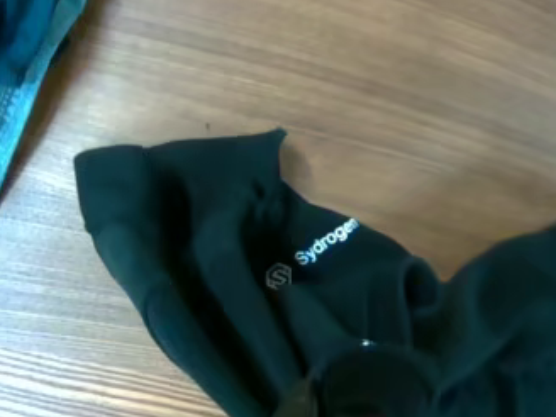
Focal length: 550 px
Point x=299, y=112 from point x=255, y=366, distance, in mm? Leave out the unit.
210

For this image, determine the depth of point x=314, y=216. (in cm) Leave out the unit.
44.8

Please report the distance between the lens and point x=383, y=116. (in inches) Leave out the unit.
18.9

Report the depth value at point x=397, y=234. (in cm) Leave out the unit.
47.9

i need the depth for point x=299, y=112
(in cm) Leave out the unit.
46.9

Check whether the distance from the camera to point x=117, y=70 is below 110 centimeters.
yes

